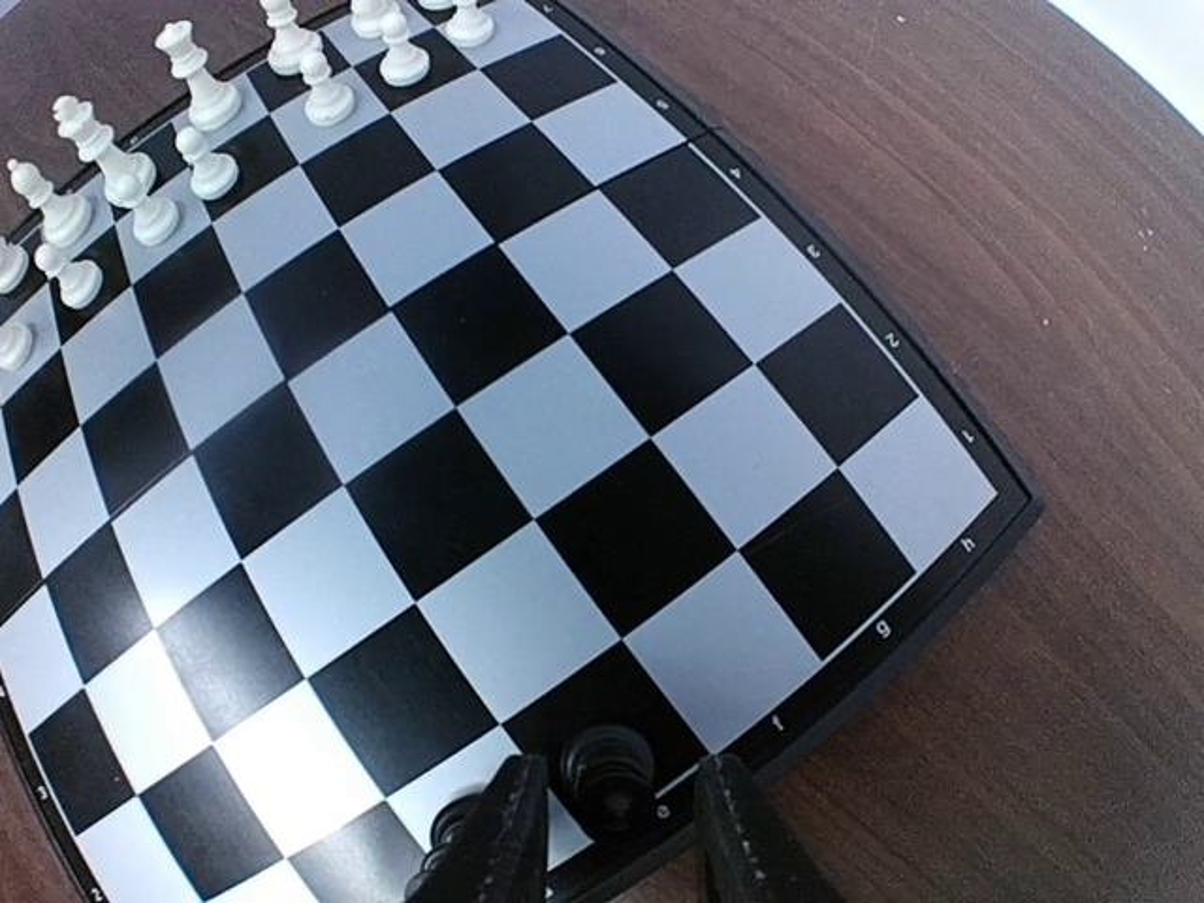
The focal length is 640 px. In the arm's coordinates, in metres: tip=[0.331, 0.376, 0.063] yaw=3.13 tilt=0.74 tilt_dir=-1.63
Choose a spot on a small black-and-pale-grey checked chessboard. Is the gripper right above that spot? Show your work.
Small black-and-pale-grey checked chessboard: pixel (491, 433)
Spot straight below the gripper: (621, 789)
Offset right in the picture ≈ -0.027 m
Offset up in the picture ≈ 0.071 m
Picture right, in the arm's axes = (cos(yaw), sin(yaw)) = (cos(3.13), sin(3.13)) = (-1.000, 0.012)
Picture up, in the arm's axes = (-sin(yaw), cos(yaw)) = (-0.012, -1.000)
Move = offset right × picture right + offset up × picture up = -0.027 × (-1.000, 0.012) + 0.071 × (-0.012, -1.000) = (0.026, -0.071) m
New position = tip + move = (0.331, 0.376) + (0.026, -0.071) = (0.357, 0.305) m
Distance to move = √(0.026² + (-0.071)²) = 0.076 m
Lined up (within 0.02 m)? 0.076 ≥ 0.02, so no
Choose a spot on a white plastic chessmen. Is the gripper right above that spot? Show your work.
White plastic chessmen: pixel (215, 104)
Spot straight below the gripper: (621, 789)
Offset right in the picture ≈ -0.128 m
Offset up in the picture ≈ 0.183 m
Picture right, in the arm's axes = (cos(yaw), sin(yaw)) = (cos(3.13), sin(3.13)) = (-1.000, 0.012)
Picture up, in the arm's axes = (-sin(yaw), cos(yaw)) = (-0.012, -1.000)
Move = offset right × picture right + offset up × picture up = -0.128 × (-1.000, 0.012) + 0.183 × (-0.012, -1.000) = (0.126, -0.185) m
New position = tip + move = (0.331, 0.376) + (0.126, -0.185) = (0.457, 0.191) m
Distance to move = √(0.126² + (-0.185)²) = 0.224 m
Lined up (within 0.02 m)? 0.224 ≥ 0.02, so no
